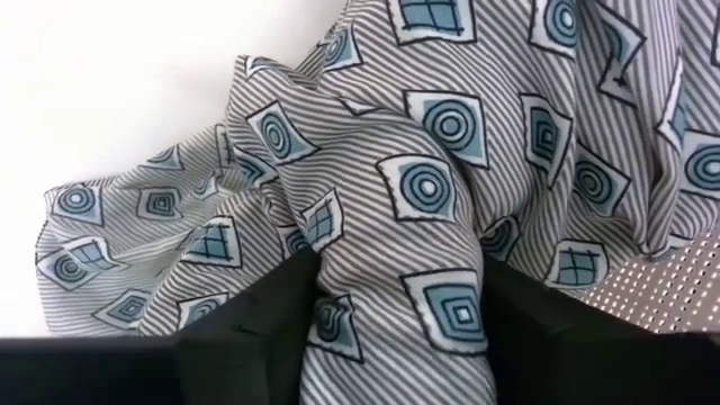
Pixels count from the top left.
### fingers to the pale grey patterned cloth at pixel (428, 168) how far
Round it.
The fingertips are 4 centimetres from the pale grey patterned cloth at pixel (428, 168).

